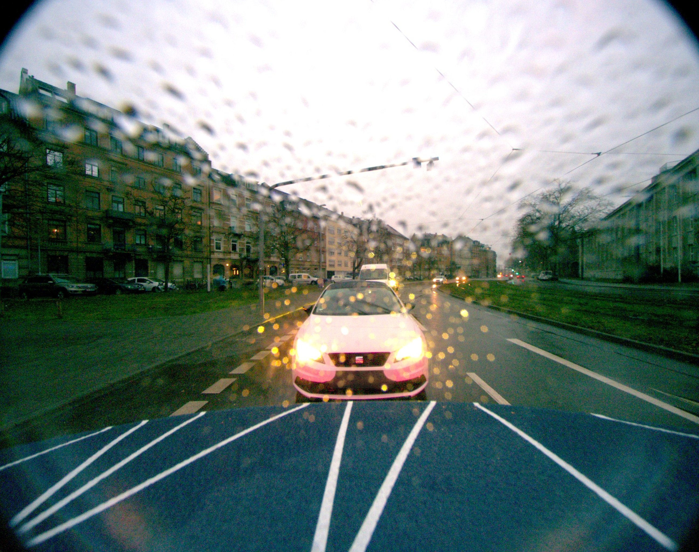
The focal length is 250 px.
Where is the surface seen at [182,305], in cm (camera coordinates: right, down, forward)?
(-926, 147, 1347)

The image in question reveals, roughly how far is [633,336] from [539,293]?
45.0 ft

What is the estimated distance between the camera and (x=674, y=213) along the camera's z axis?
27485 mm

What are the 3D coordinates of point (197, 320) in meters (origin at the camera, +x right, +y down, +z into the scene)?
(-5.62, 1.54, 9.02)

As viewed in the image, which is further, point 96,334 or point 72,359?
point 96,334

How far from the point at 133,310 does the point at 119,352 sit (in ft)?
25.5

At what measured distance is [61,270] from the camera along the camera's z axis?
2455cm

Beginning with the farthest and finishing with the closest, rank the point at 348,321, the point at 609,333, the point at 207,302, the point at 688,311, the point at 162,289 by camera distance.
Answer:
the point at 162,289 → the point at 207,302 → the point at 688,311 → the point at 609,333 → the point at 348,321

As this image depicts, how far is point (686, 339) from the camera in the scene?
17.8ft

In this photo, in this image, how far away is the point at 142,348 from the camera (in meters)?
5.78

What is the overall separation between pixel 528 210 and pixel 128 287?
180ft

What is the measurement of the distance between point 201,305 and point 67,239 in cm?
2378

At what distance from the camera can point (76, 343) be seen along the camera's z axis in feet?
19.8

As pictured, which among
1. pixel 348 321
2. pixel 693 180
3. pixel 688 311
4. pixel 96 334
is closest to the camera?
pixel 348 321

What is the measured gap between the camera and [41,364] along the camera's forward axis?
4664 millimetres

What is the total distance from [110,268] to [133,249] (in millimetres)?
2999

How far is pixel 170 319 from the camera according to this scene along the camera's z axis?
9.39 m

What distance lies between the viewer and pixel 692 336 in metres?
5.62

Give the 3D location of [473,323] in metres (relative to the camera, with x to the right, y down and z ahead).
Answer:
(4.05, 1.48, 8.11)

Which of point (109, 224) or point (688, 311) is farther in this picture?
point (109, 224)

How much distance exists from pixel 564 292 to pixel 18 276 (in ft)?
153

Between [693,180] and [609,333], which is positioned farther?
[693,180]

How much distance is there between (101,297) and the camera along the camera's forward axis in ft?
55.2
